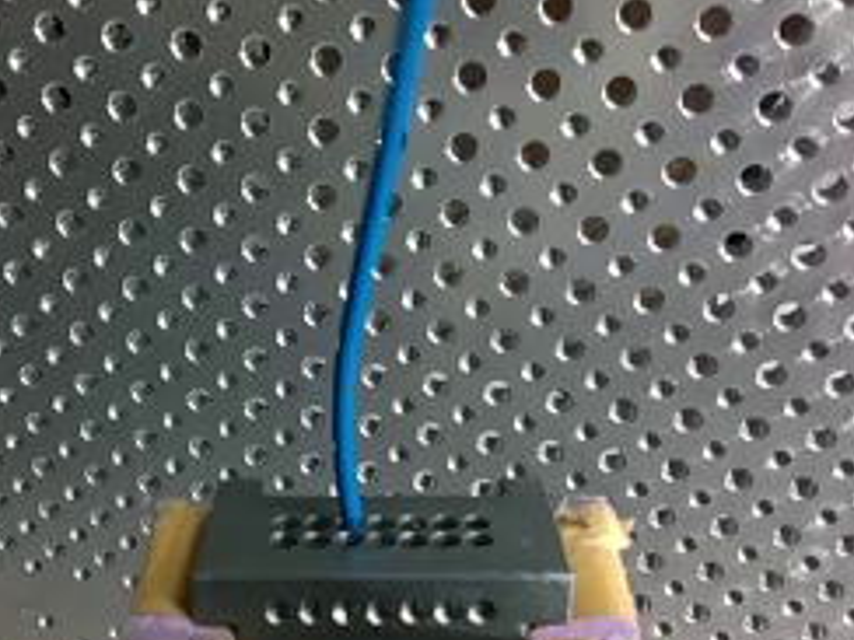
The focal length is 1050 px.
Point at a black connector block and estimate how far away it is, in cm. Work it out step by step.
Pixel: (379, 568)
Edge pixels: (189, 576), (567, 567)
Apparent span = √((567 − 189)² + (576 − 567)²) = 378 px
Real span ≈ 4.0 cm
Depth = focal length × real span / apparent span = 1050 × 4.0 / 378 = 11.1 cm
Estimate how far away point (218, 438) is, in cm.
36.8
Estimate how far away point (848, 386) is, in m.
0.320
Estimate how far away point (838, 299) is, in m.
0.305
